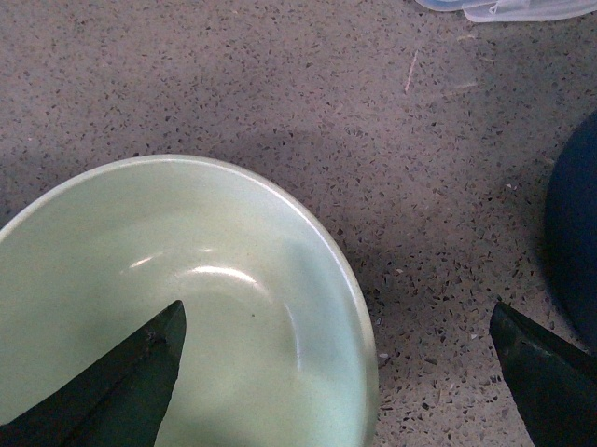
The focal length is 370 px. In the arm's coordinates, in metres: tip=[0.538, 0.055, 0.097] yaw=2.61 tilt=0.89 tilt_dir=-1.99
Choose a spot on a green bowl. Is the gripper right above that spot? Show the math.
Green bowl: pixel (137, 235)
Where the gripper would land: (329, 313)
Offset right in the image: about -0.074 m
Offset up in the image: about 0.032 m
Image right, in the arm's axes = (cos(yaw), sin(yaw)) = (cos(2.61), sin(2.61)) = (-0.862, 0.507)
Image up, in the arm's axes = (-sin(yaw), cos(yaw)) = (-0.507, -0.862)
Move = offset right * image right + offset up * image up = -0.074 * (-0.862, 0.507) + 0.032 * (-0.507, -0.862) = (0.048, -0.065) m
New position = tip + move = (0.538, 0.055) + (0.048, -0.065) = (0.586, -0.010) m
Length of the move = sqrt(0.048^2 + (-0.065)^2) = 0.081 m
Lined up (within 0.02 m)? 0.081 >= 0.02, so no
